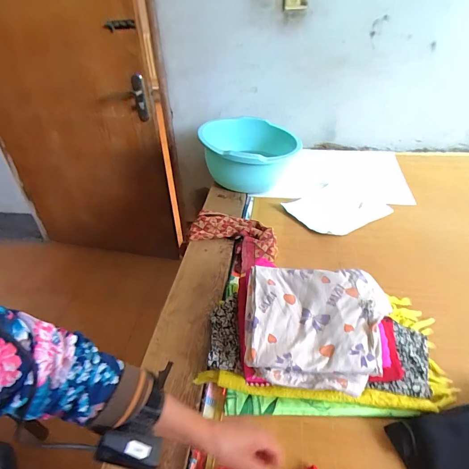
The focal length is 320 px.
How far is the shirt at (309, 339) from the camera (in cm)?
61.3
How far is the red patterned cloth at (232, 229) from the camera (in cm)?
98.8
